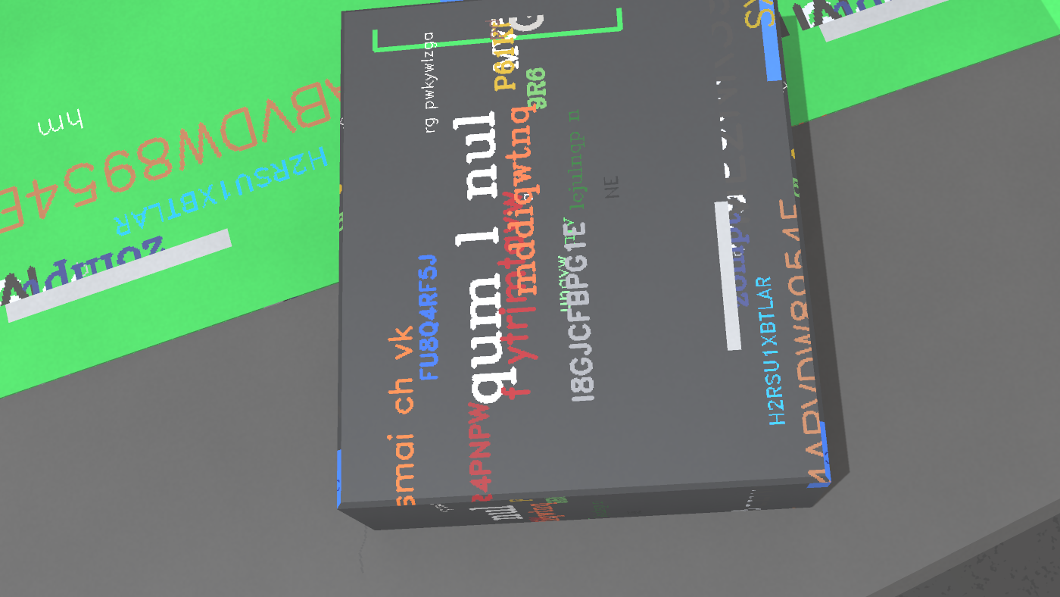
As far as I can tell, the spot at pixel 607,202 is 19.3 centimeters from the camera.
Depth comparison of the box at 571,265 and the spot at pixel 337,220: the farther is the spot at pixel 337,220.
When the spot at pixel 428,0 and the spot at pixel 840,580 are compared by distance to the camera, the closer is the spot at pixel 840,580.
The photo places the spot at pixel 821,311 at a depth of 21.3 centimeters.
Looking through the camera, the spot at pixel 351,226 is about 19.7 centimeters away.
